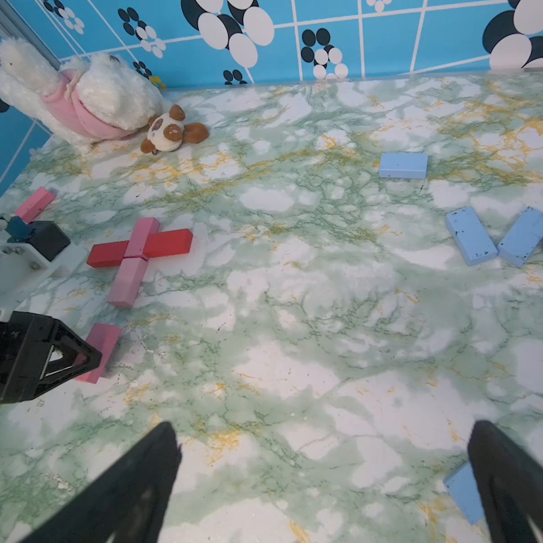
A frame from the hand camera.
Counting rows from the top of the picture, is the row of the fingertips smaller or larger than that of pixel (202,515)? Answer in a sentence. The row number is smaller for the fingertips.
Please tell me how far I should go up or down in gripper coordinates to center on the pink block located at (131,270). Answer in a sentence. The TCP, moving up or down in the gripper frame to center on the pink block located at (131,270), needs to go 3.8 inches down.
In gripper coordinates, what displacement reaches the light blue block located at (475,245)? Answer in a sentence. The gripper should go 6.6 inches right, 1.5 inches down and 9.3 inches forward.
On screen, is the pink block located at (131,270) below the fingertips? No.
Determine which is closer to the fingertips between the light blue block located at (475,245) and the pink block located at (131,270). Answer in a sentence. The light blue block, it's closer.
